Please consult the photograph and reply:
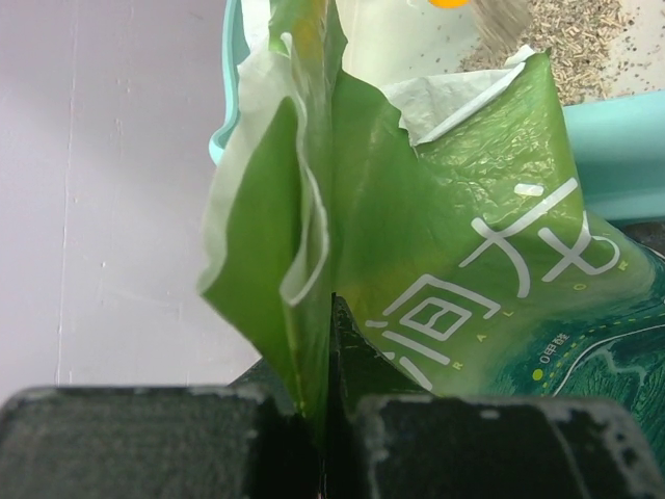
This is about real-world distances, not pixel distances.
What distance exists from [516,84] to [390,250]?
6.1 cm

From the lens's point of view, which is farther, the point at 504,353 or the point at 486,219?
the point at 504,353

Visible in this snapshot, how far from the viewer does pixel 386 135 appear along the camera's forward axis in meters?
0.132

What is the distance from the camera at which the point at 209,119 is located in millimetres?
620

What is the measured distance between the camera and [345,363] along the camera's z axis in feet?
0.297

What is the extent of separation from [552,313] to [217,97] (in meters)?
0.588

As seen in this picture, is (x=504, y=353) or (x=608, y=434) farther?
(x=504, y=353)

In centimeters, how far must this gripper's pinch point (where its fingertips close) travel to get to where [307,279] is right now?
6.7

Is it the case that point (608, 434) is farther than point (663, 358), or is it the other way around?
point (663, 358)

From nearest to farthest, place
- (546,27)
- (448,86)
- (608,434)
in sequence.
1. (608,434)
2. (448,86)
3. (546,27)

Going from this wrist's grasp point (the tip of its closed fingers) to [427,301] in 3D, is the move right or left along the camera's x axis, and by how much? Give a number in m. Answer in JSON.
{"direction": "right", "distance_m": 0.033}

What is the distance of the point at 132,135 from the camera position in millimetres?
547

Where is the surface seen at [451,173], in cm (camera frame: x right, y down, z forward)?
(3.6, -2.3, 13.5)

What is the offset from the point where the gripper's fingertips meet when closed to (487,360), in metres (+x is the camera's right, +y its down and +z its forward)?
(0.060, 0.022, 0.018)

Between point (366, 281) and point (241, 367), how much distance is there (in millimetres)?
472

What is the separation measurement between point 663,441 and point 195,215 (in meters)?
0.518

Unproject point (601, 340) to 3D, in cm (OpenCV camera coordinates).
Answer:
(10.4, 3.5, 17.3)

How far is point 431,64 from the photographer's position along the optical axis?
1.318ft

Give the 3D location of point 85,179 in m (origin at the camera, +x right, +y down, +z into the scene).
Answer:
(-0.278, -0.079, 0.502)

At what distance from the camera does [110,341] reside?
485mm

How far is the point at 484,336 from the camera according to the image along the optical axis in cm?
16.0

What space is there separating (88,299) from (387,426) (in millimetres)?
521

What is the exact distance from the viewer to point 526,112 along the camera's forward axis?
0.129 meters

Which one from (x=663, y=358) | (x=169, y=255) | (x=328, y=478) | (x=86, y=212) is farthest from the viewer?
(x=169, y=255)

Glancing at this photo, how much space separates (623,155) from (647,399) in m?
0.102

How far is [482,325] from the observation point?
0.513 feet

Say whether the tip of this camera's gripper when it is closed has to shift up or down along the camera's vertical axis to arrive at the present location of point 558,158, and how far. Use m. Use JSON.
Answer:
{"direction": "up", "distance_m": 0.044}
